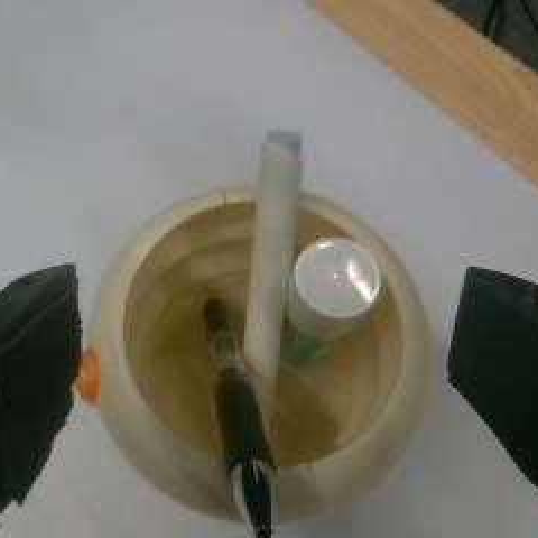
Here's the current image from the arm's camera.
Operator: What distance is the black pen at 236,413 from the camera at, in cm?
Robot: Somewhere near 12.5 cm.
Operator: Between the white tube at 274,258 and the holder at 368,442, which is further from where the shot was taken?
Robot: I think the white tube.
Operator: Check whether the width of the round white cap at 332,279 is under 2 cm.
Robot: No.
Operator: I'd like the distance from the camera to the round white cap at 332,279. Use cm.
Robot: Estimated at 14.1 cm.
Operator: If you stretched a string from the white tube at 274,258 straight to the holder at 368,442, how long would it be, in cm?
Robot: Approximately 5.6 cm.
